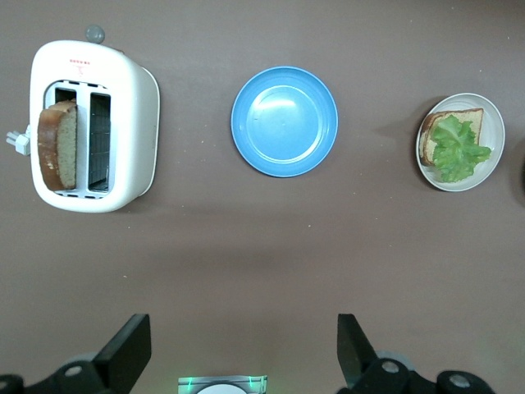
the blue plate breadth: 20 centimetres
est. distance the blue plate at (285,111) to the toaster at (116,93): 30 centimetres
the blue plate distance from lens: 59 centimetres
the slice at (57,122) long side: 10 centimetres
